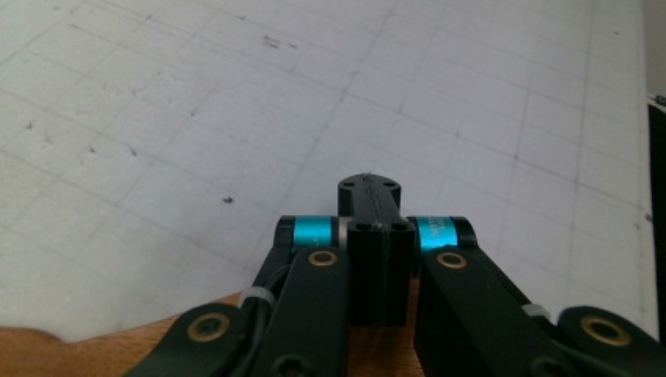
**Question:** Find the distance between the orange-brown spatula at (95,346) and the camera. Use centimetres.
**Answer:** 8.3 centimetres

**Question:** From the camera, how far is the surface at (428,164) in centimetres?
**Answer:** 12.7 centimetres

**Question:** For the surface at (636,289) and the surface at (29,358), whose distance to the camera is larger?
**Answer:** The surface at (636,289)

